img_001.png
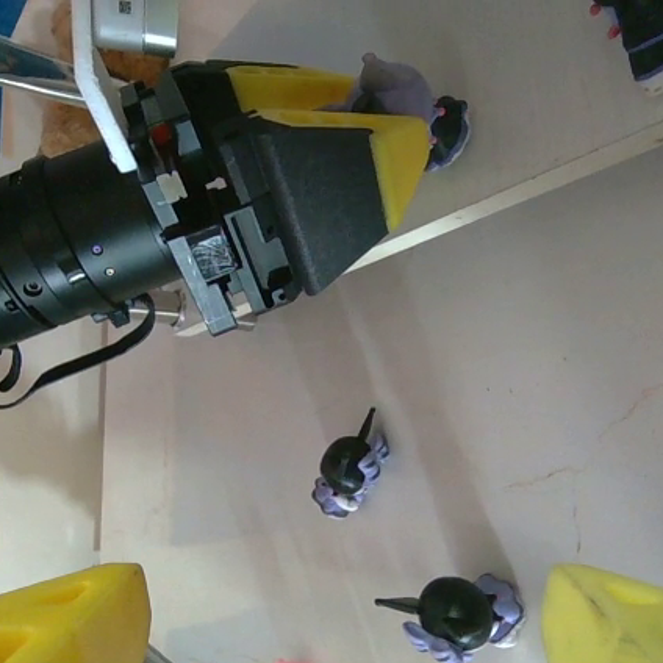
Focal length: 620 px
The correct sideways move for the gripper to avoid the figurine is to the left.
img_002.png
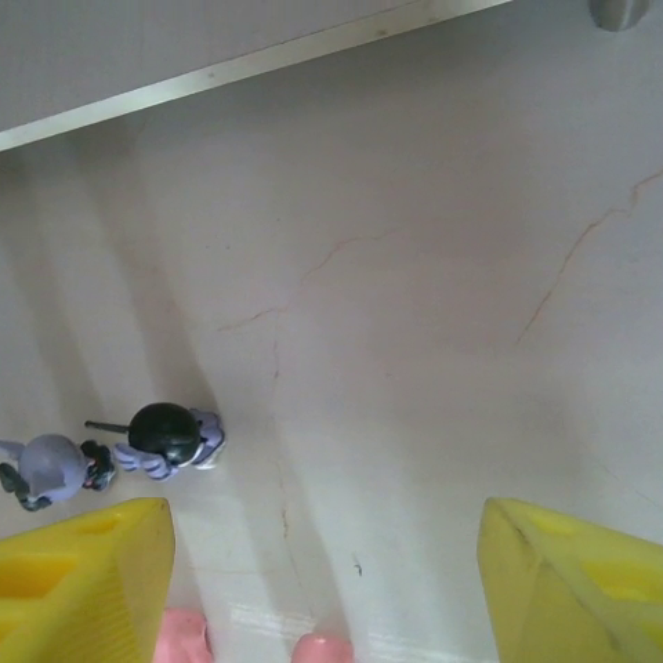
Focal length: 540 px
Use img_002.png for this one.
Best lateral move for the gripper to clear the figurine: right.
